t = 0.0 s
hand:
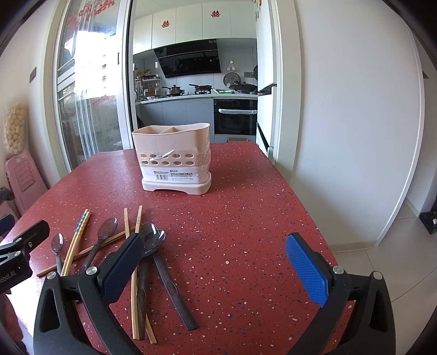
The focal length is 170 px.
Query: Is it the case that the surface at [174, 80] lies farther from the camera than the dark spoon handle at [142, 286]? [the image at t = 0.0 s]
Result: Yes.
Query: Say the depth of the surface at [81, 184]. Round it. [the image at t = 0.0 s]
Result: 42 centimeters.
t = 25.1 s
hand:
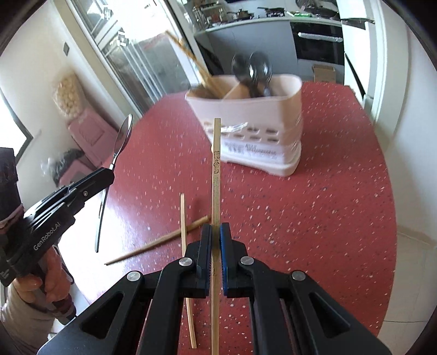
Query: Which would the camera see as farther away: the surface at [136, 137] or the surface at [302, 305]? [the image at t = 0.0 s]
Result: The surface at [136, 137].
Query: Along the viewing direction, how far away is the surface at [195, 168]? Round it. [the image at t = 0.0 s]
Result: 33 centimeters.
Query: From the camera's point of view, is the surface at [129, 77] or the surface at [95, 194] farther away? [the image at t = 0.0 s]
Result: The surface at [129, 77].
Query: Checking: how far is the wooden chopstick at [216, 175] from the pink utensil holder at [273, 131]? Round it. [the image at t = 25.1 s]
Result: 11 centimeters.
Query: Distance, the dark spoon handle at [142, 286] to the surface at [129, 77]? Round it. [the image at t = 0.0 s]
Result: 84 centimeters.
